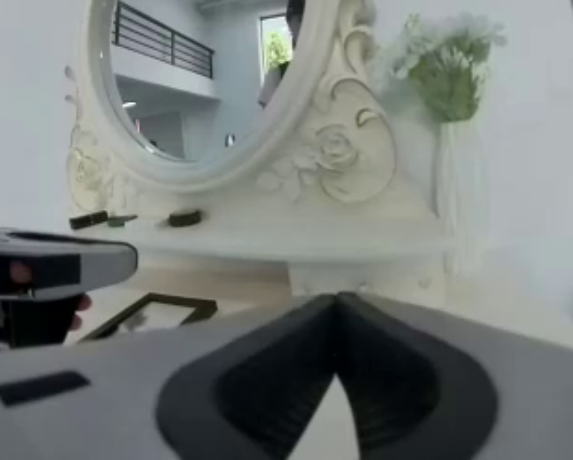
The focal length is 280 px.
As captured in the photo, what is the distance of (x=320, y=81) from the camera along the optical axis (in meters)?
0.342

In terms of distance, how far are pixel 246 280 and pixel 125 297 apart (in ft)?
0.613

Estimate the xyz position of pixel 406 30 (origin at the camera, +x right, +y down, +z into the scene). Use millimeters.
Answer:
(144, -240, 264)

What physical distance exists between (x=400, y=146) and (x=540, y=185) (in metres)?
0.243

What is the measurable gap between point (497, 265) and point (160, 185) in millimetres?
563

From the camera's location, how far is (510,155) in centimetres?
32.4

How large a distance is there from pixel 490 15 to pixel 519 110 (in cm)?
15.6

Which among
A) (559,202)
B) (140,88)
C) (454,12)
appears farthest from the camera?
(140,88)

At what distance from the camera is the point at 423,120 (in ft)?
1.073

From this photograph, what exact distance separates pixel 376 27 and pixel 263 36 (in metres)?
0.180

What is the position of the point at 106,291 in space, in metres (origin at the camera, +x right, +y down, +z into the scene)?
(-0.290, 0.110, 0.446)

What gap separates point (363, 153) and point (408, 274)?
0.171m

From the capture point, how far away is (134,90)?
18.61 inches

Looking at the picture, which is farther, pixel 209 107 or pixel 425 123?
pixel 209 107

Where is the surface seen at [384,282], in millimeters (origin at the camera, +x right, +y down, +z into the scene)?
(100, 58, 289)

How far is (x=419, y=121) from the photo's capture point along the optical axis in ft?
1.080

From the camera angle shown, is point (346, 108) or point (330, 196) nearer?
point (346, 108)

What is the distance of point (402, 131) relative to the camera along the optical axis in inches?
13.34

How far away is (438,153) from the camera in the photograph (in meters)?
0.328

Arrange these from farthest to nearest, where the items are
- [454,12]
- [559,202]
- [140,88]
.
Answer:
[140,88] > [559,202] > [454,12]

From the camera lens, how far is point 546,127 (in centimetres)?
29.6

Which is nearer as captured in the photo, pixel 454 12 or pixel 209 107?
pixel 454 12

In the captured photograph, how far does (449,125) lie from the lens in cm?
29.6
